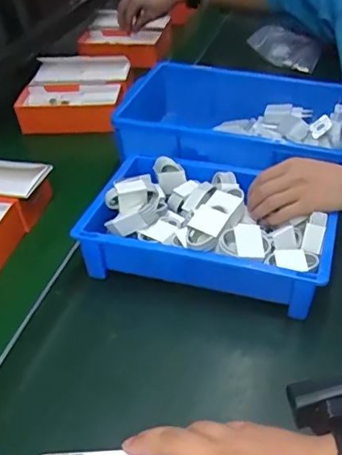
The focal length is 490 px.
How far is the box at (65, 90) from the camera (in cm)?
94.7
